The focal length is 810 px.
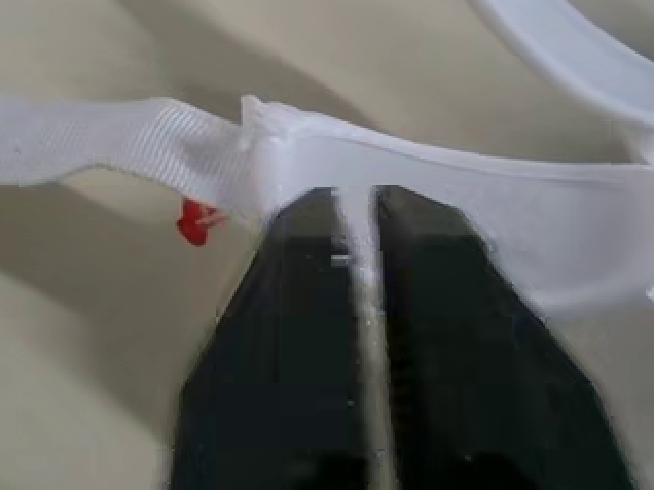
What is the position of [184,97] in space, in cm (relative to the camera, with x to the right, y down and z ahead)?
(-3.2, -3.3, 17.7)

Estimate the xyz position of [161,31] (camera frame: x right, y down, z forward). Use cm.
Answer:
(-3.9, -5.0, 18.5)

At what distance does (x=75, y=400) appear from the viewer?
131mm

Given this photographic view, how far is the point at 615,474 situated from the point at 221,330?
3.3cm

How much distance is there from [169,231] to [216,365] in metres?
0.09

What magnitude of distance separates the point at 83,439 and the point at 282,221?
2.43 inches

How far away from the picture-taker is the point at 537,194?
13.9cm

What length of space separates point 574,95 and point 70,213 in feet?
0.32

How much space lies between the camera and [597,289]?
0.419 ft

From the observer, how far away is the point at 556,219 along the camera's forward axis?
13.6 centimetres

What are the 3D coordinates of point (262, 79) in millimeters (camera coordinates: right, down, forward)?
(-16, -40, 191)

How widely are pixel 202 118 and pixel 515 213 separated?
55 mm

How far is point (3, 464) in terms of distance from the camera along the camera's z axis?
0.12 meters

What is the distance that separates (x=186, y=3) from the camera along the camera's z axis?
19.4cm

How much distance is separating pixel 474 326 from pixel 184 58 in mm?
131

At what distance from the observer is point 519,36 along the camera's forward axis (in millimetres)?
156

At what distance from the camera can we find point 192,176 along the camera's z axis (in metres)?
0.13

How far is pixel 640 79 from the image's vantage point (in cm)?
16.5
